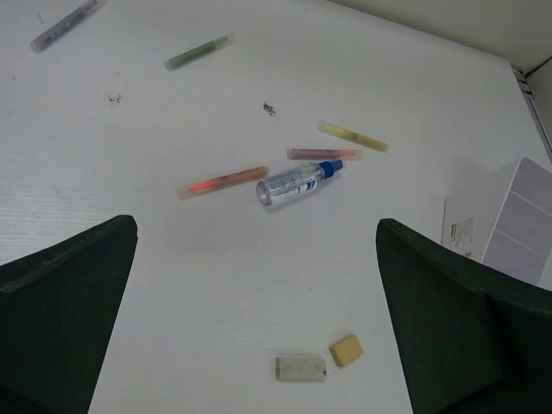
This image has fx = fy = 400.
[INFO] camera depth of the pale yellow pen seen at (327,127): 57.2 cm
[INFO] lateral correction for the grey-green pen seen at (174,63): left
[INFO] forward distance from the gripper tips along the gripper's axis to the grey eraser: 2.7 cm
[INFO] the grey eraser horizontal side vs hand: right
